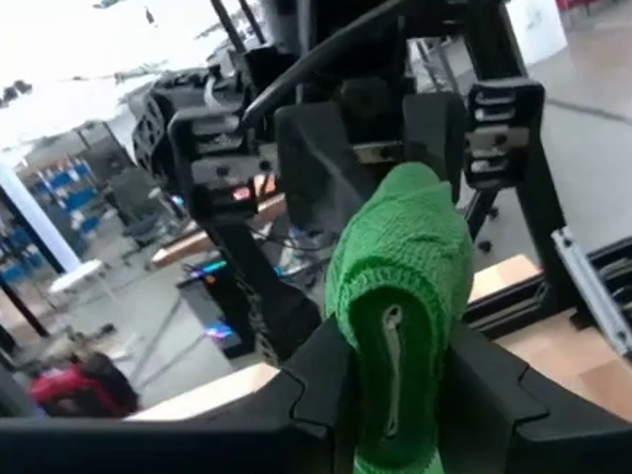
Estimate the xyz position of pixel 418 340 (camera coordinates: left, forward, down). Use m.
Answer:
(-0.018, 0.083, 0.019)

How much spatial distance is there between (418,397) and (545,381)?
2.5cm

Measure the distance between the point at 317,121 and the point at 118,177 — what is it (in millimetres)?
4526

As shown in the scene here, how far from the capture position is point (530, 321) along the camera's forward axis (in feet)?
1.970

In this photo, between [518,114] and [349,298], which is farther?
[518,114]

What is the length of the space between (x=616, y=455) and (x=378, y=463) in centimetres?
6.0

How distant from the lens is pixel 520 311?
61.7 centimetres

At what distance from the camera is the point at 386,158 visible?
0.222 meters

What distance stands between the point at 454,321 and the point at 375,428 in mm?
25

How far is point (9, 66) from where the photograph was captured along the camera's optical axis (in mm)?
3991

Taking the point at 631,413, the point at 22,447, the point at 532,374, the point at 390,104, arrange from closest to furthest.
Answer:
the point at 22,447 < the point at 532,374 < the point at 390,104 < the point at 631,413

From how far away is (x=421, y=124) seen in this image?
205mm

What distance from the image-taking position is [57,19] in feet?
13.146

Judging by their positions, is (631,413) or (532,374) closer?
(532,374)

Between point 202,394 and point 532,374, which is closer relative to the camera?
point 532,374

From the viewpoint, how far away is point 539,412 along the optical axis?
58 mm

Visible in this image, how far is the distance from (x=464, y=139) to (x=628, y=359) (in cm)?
42.3

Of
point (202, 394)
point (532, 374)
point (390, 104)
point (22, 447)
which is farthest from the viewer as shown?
point (202, 394)

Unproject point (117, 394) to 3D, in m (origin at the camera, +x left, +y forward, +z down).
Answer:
(1.100, 2.688, 0.879)

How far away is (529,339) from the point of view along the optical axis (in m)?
0.579

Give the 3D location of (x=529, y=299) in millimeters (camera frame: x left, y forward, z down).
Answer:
(-300, 641, 88)

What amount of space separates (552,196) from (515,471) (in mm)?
535

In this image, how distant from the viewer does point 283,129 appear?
20.4 cm
